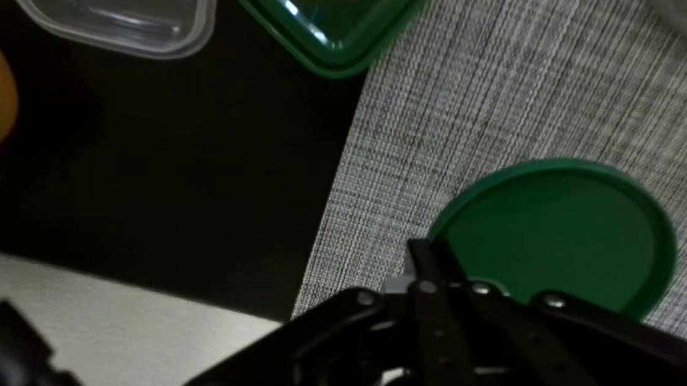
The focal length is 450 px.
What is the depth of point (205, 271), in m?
0.301
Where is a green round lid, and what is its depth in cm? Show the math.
Pixel: (554, 227)
Edges: (439, 215), (676, 249)
Apparent span = sqrt((676 - 439)^2 + (249 - 215)^2) = 239 px
Actual span: about 8.9 cm
Depth = focal length * actual span / apparent span = 450 * 8.9 / 239 = 16.8 cm
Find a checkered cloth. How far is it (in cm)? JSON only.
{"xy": [513, 81], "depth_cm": 24.9}
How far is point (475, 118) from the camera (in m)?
0.258
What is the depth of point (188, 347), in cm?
32.8
